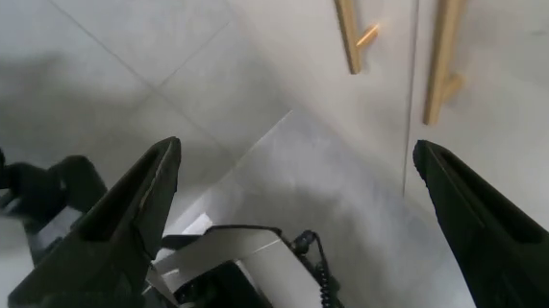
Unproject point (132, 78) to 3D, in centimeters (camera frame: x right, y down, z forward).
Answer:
(-26.2, -14.0, 58.0)

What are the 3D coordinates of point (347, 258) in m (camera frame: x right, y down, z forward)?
(0.174, 0.250, 0.746)

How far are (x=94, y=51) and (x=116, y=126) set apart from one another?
17.0cm

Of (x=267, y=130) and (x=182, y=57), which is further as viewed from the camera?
(x=267, y=130)

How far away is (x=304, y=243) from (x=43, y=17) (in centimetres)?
55.4

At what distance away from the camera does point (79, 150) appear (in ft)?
2.059

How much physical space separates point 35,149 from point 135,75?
0.228 metres

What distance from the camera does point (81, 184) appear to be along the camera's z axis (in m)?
0.523

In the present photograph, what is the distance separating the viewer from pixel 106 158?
0.678m

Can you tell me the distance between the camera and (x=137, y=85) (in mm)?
597

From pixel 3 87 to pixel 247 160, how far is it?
1.905 feet

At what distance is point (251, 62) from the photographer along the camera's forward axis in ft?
2.319

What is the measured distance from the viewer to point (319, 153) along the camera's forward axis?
859mm

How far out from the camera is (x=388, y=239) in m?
0.722

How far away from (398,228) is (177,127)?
0.560 m

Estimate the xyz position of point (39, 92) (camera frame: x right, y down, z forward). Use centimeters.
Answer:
(-38.1, -10.0, 51.1)

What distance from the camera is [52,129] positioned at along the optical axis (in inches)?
22.30

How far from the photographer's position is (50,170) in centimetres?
51.5

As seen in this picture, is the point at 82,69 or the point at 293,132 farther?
the point at 293,132

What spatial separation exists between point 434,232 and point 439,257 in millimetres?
54
